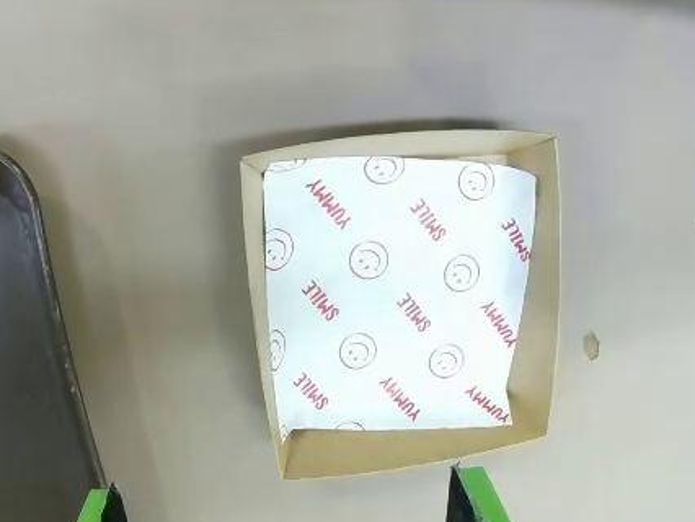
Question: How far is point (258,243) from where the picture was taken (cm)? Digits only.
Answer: 25.0

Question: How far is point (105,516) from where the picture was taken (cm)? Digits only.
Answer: 11.2

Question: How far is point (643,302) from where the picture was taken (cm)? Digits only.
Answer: 29.5

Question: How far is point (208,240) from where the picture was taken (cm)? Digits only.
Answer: 25.2

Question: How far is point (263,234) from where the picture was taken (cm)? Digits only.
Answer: 25.4

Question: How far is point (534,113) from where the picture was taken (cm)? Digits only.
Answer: 26.3

